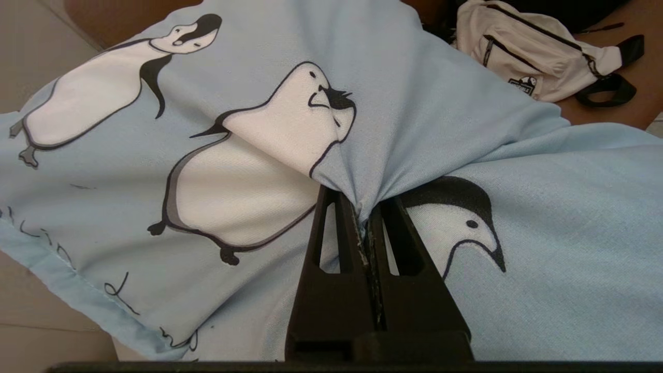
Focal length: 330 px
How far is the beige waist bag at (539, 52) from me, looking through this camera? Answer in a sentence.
The beige waist bag at (539, 52) appears at a camera distance of 652 mm.
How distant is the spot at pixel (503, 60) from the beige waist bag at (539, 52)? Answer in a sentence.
Taking depth into account, the beige waist bag at (539, 52) and the spot at pixel (503, 60) are 65 mm apart.
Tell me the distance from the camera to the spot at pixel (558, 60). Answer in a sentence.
Measured from the camera, the spot at pixel (558, 60) is 644 mm away.
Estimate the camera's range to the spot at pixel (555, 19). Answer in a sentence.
The spot at pixel (555, 19) lies at roughly 684 mm from the camera.
